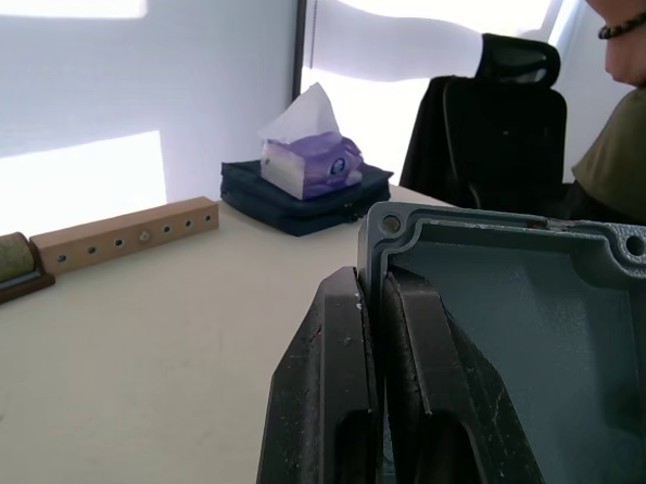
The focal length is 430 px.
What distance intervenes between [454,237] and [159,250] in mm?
477

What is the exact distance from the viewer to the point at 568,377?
10.4 cm

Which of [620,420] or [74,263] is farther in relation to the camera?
[74,263]

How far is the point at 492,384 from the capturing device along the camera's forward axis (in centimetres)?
6.1

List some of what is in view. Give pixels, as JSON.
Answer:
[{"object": "black chair", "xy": [501, 118]}]

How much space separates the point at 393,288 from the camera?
80 millimetres

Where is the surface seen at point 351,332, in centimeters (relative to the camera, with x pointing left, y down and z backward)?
(-0.4, 1.4, -6.8)

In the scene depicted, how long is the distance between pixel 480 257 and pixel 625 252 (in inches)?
1.40

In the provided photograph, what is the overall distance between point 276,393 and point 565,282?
0.086 meters

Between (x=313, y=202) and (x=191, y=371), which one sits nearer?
(x=191, y=371)

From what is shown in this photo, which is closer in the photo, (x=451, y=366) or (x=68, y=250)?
(x=451, y=366)

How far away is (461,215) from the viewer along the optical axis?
10.0cm

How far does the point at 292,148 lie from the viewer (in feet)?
1.984

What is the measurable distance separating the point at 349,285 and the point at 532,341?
5.6 cm

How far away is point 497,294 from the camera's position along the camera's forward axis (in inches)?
4.18

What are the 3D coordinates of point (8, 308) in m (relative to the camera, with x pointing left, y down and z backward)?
(0.293, 0.062, -0.394)

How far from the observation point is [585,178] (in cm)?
87.6

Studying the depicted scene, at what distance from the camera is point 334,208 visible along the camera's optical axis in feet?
2.058
